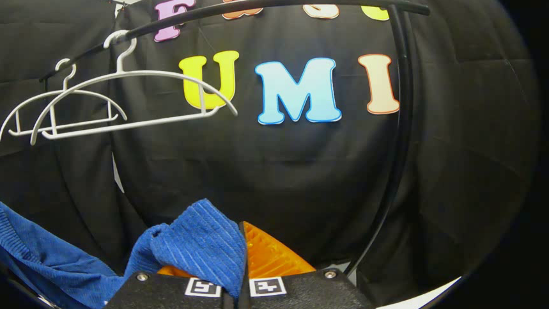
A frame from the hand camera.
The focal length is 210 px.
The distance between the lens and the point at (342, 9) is 0.701 m.
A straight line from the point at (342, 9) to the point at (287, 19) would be 0.285 m long.
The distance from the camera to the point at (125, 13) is 0.765 m.
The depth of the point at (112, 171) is 0.941 m.
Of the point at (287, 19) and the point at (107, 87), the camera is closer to the point at (287, 19).
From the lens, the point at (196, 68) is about 0.863 m away.
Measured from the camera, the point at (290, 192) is 0.886 m away.
